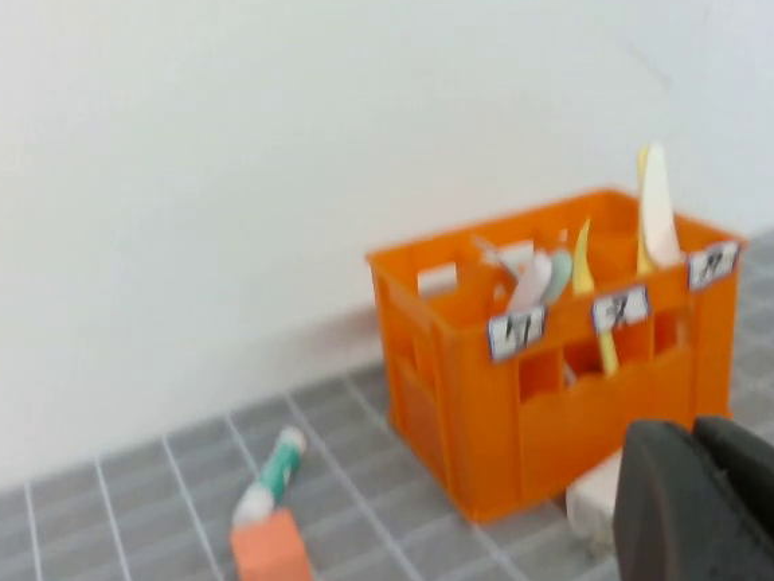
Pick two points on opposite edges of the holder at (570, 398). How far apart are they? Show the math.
True span ≈ 24.5 cm
Opposite edges: (390, 404), (739, 269)
Apparent span = sqrt((739 - 390)^2 + (404 - 269)^2) = 374 px
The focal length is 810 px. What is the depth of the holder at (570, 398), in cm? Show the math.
Depth = focal length * true span / apparent span = 810 * 24.5 / 374 = 53.1 cm
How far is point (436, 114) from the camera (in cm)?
64.2
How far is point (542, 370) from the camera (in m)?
0.478
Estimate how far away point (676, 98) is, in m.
0.730
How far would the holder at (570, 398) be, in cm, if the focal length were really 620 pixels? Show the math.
Depth = focal length * true span / apparent span = 620 * 24.5 / 374 = 40.6 cm
